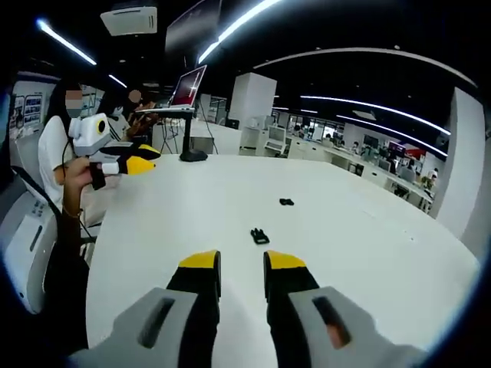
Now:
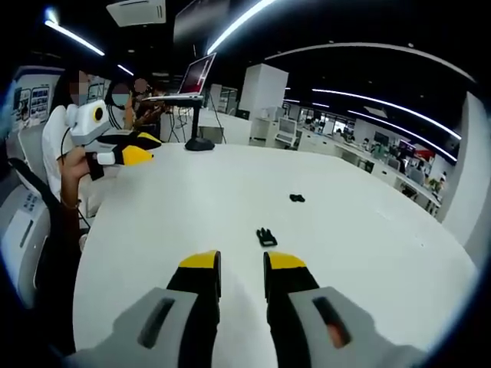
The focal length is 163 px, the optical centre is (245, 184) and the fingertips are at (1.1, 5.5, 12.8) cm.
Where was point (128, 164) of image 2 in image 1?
[131, 173]
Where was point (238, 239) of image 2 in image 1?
[235, 240]
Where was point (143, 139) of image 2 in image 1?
[144, 151]
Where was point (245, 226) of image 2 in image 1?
[240, 228]
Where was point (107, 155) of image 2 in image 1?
[112, 165]
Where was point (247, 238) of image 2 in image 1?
[242, 239]
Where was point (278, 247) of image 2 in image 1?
[271, 245]
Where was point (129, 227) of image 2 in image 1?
[134, 232]
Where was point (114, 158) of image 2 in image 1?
[118, 168]
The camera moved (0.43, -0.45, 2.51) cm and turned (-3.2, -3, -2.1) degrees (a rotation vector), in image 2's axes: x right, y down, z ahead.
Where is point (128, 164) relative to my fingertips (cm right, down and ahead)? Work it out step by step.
Same point in image 1: (131, 173)
Lens distortion: too large to triangulate
Estimated depth ≈ 20.9 cm
Right of the camera ≈ -18.6 cm
Down from the camera ≈ -3.2 cm
Offset = (right, down, depth) - fingertips = (-18.6, -3.2, 20.9) - (1.1, 5.5, 12.8) = (-19.7, -8.7, 8.1) cm
Between the fingers? no
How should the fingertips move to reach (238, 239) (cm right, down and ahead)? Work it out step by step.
Same point in image 1: (235, 240)
Lens distortion: small
With the camera's turn undone = (235, 240) rotated by (3.2, 3, 2.1) degrees = (242, 230)
Shift in y = 230 - 239 = -9 px, too small to triangulate
Estimated depth ≈ 19.5 cm
Right of the camera ≈ -0.8 cm
Down from the camera ≈ 6.9 cm
Offset = (right, down, depth) - fingertips = (-0.8, 6.9, 19.5) - (1.1, 5.5, 12.8) = (-1.9, 1.4, 6.7) cm
Between the fingers? no
